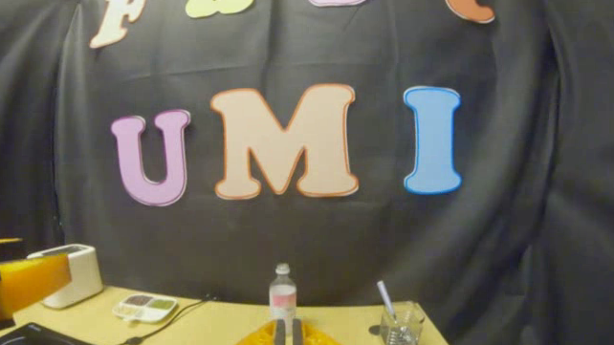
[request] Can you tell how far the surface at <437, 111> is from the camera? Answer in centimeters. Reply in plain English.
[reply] Relative to the camera, the surface at <437, 111> sits at a depth of 74.2 cm.
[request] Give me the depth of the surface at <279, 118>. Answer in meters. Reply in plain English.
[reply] Relative to the camera, the surface at <279, 118> sits at a depth of 0.770 m.
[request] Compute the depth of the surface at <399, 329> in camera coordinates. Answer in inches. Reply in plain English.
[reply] The surface at <399, 329> lies at roughly 21.0 in from the camera.
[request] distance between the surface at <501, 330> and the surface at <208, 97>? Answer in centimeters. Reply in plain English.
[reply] The real-world distance between the surface at <501, 330> and the surface at <208, 97> is approximately 118.2 cm.
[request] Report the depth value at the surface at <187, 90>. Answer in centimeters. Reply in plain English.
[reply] From the viewpoint of this photo, the surface at <187, 90> is 78.1 cm away.
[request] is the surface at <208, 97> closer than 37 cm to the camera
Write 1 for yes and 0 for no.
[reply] 0
